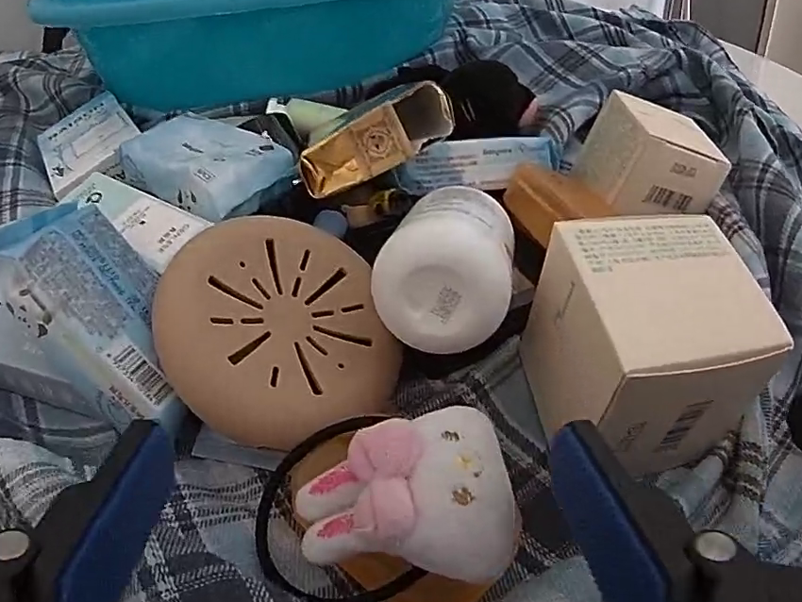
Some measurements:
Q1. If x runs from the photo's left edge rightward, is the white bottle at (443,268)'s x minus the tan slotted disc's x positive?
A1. yes

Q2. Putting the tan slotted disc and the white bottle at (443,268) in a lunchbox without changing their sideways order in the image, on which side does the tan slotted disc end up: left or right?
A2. left

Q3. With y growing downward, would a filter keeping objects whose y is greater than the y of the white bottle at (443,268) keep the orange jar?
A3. yes

